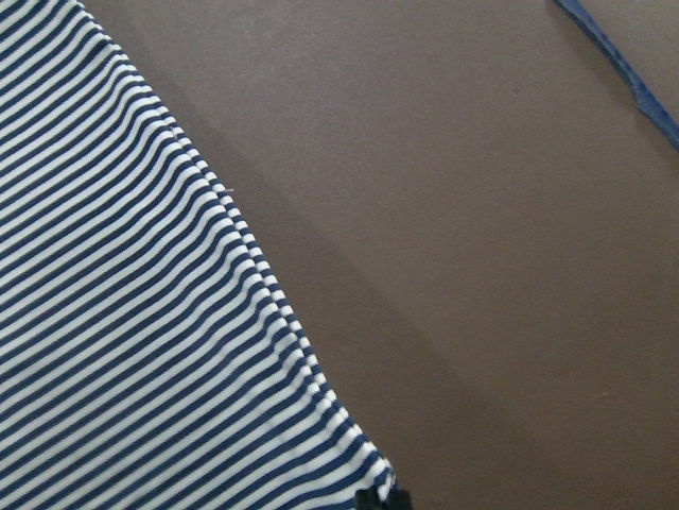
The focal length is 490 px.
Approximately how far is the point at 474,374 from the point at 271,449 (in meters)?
0.083

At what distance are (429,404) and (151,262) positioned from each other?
0.122 metres

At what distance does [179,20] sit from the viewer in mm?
223

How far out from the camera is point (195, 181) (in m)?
0.190

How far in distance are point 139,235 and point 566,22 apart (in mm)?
205

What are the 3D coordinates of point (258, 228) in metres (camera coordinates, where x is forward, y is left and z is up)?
(0.206, 0.035, 0.010)

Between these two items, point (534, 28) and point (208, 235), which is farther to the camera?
point (534, 28)

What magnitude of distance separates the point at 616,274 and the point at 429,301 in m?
0.077

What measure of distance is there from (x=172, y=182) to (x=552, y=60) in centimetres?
17.1

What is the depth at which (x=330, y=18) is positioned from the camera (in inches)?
8.71

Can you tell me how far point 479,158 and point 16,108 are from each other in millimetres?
197

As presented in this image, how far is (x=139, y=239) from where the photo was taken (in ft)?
0.631

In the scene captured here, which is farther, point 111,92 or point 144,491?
point 111,92

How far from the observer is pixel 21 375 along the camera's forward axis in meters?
0.186

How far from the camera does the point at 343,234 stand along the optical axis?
20.5 cm

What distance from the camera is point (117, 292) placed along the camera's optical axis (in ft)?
0.623

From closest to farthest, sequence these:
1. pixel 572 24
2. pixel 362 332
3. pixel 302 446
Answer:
pixel 302 446
pixel 362 332
pixel 572 24

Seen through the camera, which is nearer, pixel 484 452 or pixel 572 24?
pixel 484 452

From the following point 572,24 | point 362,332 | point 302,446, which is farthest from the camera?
point 572,24

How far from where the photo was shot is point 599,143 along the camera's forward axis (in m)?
0.209

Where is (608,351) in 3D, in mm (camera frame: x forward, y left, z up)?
(195, -106, -39)

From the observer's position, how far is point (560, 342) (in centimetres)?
19.6

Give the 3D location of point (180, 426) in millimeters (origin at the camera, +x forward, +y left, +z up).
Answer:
(178, 58, -63)
